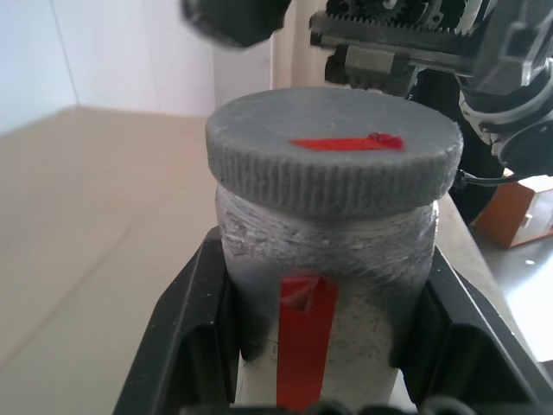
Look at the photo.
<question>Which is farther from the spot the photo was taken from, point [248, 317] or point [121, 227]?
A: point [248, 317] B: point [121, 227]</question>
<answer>B</answer>
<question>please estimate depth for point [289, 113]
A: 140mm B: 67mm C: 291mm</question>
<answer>B</answer>
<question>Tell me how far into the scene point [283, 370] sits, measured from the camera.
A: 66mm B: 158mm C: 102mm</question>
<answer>A</answer>
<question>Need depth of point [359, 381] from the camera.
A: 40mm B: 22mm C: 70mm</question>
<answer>C</answer>
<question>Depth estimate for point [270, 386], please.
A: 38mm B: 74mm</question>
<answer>B</answer>
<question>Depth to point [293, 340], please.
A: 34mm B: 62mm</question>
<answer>B</answer>
